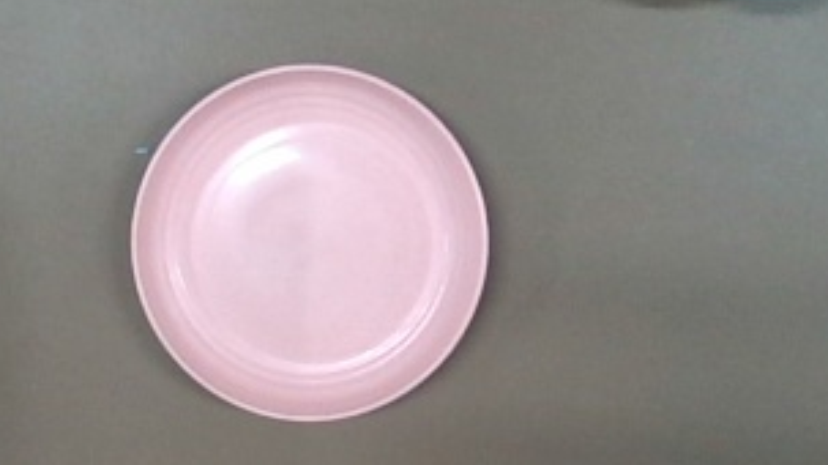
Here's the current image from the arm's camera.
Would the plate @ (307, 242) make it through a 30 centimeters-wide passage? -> Yes
